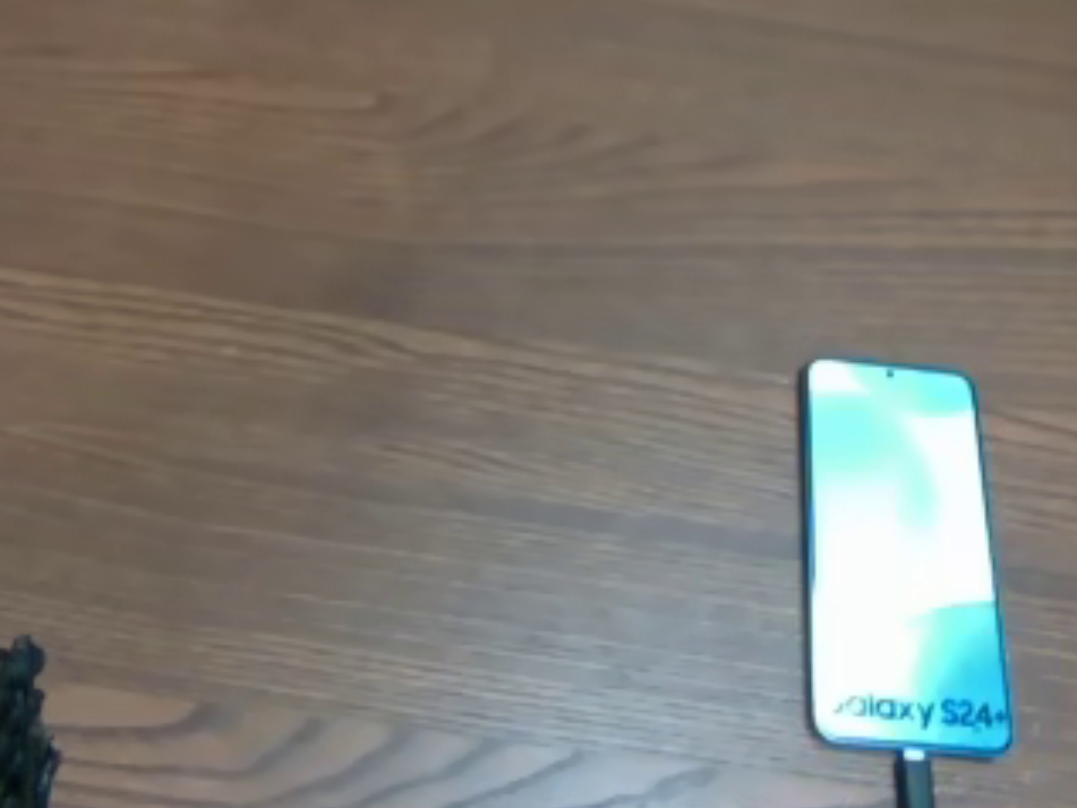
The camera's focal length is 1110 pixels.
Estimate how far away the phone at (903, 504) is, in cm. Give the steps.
Real size ≈ 15.4 cm
Edges: (899, 369), (912, 749)
Size in the image = √((912 - 899)² + (749 - 369)²) = 380 px
Distance from the camera = focal length · real size / size in the image = 1110 · 15.4 / 380 = 45.0 cm
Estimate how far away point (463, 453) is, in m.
0.44
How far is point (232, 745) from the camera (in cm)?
38.3
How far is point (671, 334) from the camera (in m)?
0.48
